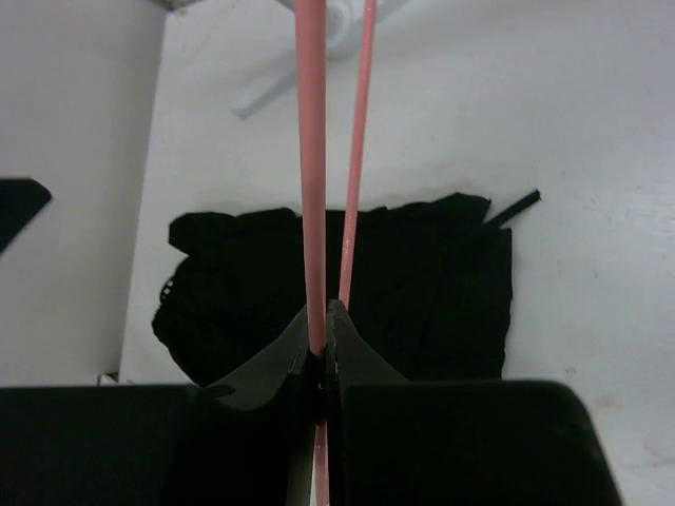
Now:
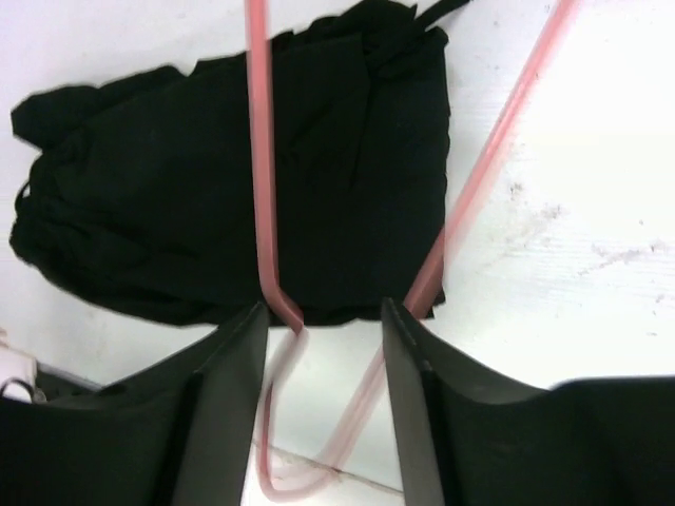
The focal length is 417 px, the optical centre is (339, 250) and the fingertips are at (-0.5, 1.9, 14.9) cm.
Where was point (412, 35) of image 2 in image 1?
[483, 234]
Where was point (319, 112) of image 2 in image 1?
[398, 281]
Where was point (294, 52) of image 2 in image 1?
[382, 230]
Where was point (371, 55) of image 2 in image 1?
[446, 245]
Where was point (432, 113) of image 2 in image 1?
[496, 298]
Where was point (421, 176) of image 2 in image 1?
[481, 349]
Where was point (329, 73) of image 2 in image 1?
[410, 253]
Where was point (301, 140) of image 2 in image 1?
[380, 303]
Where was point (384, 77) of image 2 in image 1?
[456, 264]
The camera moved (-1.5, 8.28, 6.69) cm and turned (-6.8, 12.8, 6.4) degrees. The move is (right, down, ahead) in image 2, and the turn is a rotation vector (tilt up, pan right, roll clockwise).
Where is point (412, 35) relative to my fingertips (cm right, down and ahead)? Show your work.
Same point in image 1: (483, 234)
Lens distortion: small
Corrected for the turn = (483, 234) rotated by (6.8, -12.8, -6.4) degrees = (381, 176)
Disparity in y = 176 - 35 = 141 px
Pixels from centre = 176 - 250 = -74 px
Depth = (focal length * move down - pixels from centre * move ahead) / disparity = (417 * 8.28 - (-74) * 6.69) / 141 = (3452.76 - (-495.06)) / 141 = 3947.82 / 141 = 28.0 cm
Right of the camera = (x - centre x) * depth / focal length = (412 - 339) * 28.0 / 417 = 4.9 cm
Down from the camera = (y - centre y) * depth / focal length = (35 - 250) * 28.0 / 417 = -14.4 cm
From the fingertips = (right, down, depth) - fingertips = (4.9, -14.4, 28.0) - (-0.5, 1.9, 14.9) = (5.4, -16.3, 13.1) cm
Is that point where the fingertips would close? no
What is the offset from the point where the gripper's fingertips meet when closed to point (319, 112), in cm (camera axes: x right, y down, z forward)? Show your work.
Same point in image 1: (398, 281)
Lens distortion: small
Corrected for the turn = (398, 281) rotated by (6.8, -12.8, -6.4) degrees = (305, 230)
Disparity in y = 230 - 112 = 118 px
Pixels from centre = 230 - 250 = -20 px
Depth = (focal length * move down - pixels from centre * move ahead) / disparity = (417 * 8.28 - (-20) * 6.69) / 118 = (3452.76 - (-133.8)) / 118 = 3586.56 / 118 = 30.4 cm
Right of the camera = (x - centre x) * depth / focal length = (319 - 339) * 30.4 / 417 = -1.5 cm
Down from the camera = (y - centre y) * depth / focal length = (112 - 250) * 30.4 / 417 = -10.1 cm
From the fingertips = (right, down, depth) - fingertips = (-1.5, -10.1, 30.4) - (-0.5, 1.9, 14.9) = (-1.0, -12.0, 15.5) cm
Is that point where the fingertips would close? no
